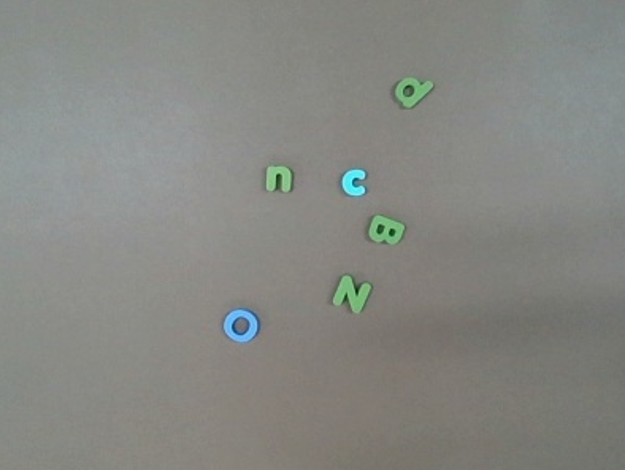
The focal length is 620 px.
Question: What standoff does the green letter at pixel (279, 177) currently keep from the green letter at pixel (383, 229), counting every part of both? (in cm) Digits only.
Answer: 8

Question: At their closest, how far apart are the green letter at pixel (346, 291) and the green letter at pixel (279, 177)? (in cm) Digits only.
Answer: 10

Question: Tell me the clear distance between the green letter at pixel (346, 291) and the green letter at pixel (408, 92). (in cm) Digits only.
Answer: 17

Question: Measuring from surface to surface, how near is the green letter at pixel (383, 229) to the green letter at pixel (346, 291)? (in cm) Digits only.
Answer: 4

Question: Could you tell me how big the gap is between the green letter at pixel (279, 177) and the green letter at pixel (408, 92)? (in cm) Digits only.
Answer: 12

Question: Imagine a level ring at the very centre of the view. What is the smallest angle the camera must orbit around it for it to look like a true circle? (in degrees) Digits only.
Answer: 5

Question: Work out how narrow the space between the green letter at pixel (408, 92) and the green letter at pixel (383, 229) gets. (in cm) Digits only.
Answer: 10

